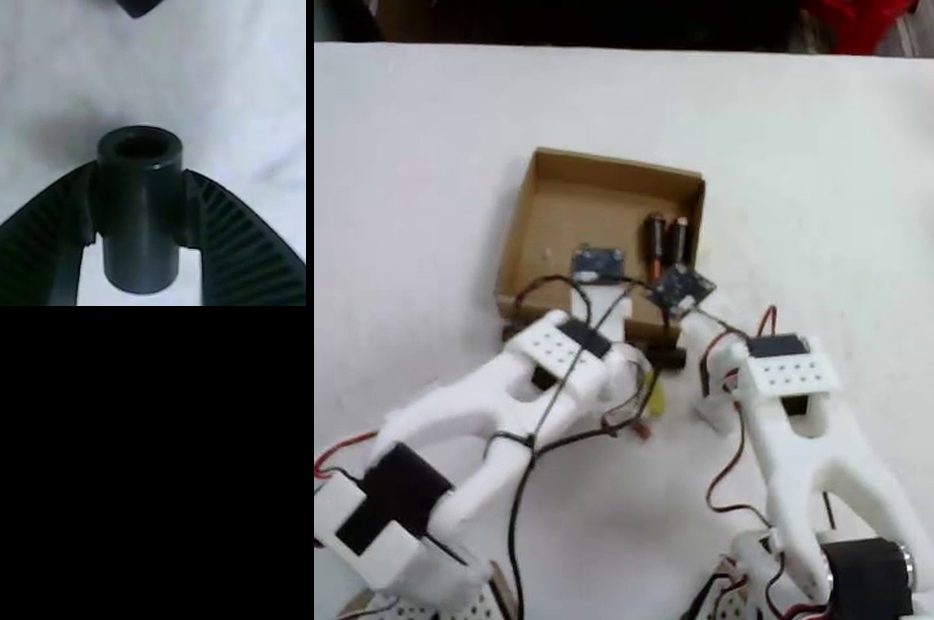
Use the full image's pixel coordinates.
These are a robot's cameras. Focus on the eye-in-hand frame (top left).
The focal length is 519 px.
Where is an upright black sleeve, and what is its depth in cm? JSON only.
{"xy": [140, 235], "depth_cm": 11.0}
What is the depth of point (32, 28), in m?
0.12
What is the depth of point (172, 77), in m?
0.12
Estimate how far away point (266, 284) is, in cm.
8.9
